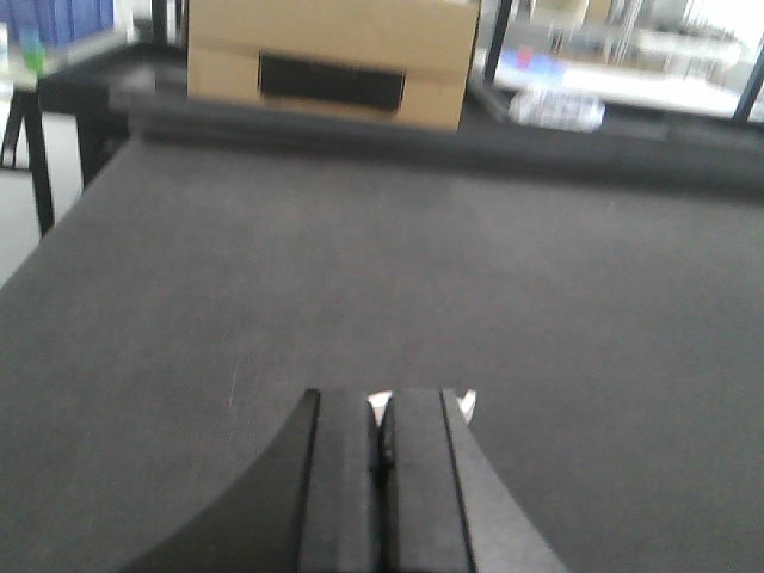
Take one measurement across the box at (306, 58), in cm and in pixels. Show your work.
Physical span ≈ 45.8 cm
Edge pixels: (188, 54), (470, 65)
Span in the image = sqrt((470 - 188)^2 + (65 - 54)^2) = 282 px
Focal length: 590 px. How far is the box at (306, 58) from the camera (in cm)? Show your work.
Depth = focal length * physical span / span in the image = 590 * 45.8 / 282 = 95.8 cm
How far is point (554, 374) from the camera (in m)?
0.572
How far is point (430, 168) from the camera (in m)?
1.043
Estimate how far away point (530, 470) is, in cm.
45.9
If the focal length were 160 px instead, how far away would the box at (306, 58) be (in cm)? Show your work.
Depth = focal length * physical span / span in the image = 160 * 45.8 / 282 = 26.0 cm
